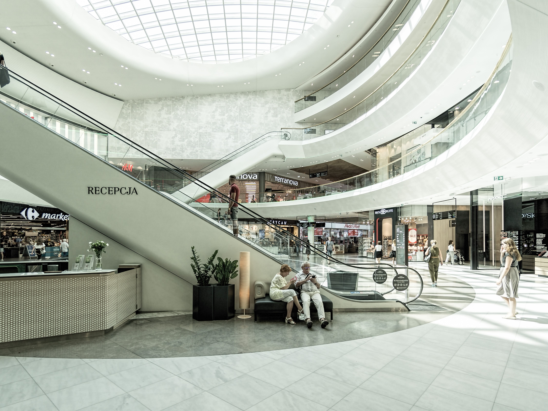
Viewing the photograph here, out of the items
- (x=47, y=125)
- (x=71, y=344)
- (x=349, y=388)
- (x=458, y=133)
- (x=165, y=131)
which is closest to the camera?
(x=349, y=388)

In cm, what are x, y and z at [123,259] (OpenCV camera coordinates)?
(-337, 121, 778)

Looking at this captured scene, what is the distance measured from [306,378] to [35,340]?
416 cm

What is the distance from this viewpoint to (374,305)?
760 cm

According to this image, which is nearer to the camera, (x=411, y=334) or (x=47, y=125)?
(x=411, y=334)

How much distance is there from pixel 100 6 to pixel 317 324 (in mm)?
22524

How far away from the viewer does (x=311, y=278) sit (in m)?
6.72

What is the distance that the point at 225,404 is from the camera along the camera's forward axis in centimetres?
329

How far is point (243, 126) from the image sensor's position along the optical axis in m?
27.3

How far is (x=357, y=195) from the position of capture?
793 inches

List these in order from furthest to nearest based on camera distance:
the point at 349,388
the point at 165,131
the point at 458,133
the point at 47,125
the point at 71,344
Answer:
the point at 165,131 → the point at 458,133 → the point at 47,125 → the point at 71,344 → the point at 349,388

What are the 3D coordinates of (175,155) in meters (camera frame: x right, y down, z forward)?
(-7.54, -3.83, 26.62)

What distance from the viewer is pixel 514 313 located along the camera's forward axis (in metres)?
6.78

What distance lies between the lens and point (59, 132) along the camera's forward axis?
23.2 feet

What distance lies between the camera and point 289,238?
29.9 ft

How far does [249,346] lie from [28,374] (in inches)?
106

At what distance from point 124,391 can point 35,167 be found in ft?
16.9

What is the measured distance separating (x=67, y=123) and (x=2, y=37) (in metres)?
14.8

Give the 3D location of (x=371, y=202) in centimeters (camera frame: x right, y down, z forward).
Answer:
(544, -15, 1930)

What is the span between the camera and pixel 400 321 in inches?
261

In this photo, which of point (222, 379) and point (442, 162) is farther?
point (442, 162)

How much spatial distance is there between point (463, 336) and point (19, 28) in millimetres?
21360

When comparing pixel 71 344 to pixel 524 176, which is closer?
pixel 71 344
